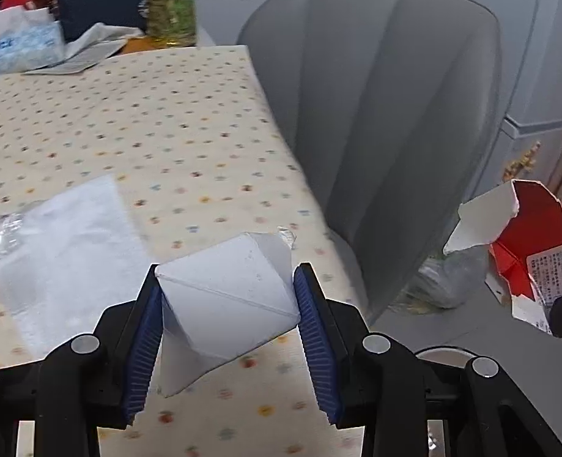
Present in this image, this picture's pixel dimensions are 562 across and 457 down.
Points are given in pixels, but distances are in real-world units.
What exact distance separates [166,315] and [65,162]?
285mm

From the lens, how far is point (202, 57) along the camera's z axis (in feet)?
1.683

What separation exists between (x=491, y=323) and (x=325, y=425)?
3.812 feet

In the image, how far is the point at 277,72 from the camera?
63.5cm

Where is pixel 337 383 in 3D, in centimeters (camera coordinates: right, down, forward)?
(1.3, 3.3, 7.4)

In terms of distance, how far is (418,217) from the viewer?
0.512m

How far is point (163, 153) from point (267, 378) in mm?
234

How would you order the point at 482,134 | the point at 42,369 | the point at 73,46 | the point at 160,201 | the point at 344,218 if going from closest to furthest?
the point at 42,369
the point at 160,201
the point at 482,134
the point at 73,46
the point at 344,218

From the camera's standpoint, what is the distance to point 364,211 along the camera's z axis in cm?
65.4

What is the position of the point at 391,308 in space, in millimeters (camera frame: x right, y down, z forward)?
(345, 252, 1119)

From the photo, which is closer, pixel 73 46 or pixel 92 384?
pixel 92 384

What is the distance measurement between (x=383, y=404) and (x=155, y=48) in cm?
64.4

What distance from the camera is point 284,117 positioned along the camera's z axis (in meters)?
0.677

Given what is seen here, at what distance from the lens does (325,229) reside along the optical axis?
0.978 feet

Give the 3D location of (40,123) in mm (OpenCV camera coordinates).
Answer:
(-279, -117, 361)

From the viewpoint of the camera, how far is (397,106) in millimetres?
547

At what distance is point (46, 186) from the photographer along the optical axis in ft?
0.948

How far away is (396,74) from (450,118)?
0.437ft

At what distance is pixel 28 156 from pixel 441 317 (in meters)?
1.168

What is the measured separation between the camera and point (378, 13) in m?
0.544

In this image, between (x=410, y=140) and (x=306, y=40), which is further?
(x=306, y=40)

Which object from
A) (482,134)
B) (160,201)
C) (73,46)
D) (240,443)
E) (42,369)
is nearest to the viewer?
(42,369)

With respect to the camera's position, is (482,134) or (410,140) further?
(410,140)
